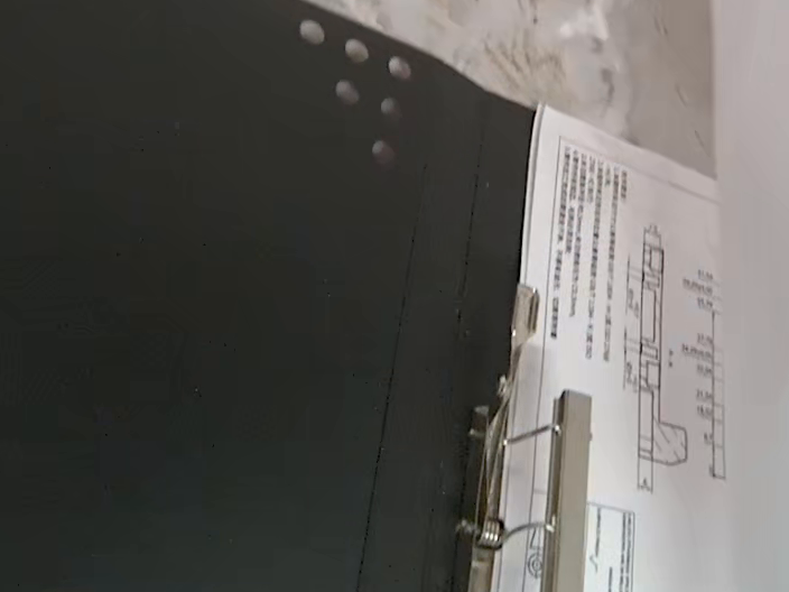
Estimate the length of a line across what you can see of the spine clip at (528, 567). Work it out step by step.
Real size ≈ 3.3 cm
Endpoints: (467, 561), (584, 573)
Size in pixels = √((584 − 467)² + (573 − 561)²) = 118 px
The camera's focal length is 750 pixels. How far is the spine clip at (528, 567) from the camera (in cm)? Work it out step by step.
Depth = focal length × real size ÷ size in pixels = 750 × 3.3 ÷ 118 = 21.0 cm
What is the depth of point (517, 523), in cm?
21.9
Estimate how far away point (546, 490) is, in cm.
22.7
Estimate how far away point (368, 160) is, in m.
0.23
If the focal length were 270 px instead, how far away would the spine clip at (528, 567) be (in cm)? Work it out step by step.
Depth = focal length × real size ÷ size in pixels = 270 × 3.3 ÷ 118 = 7.6 cm
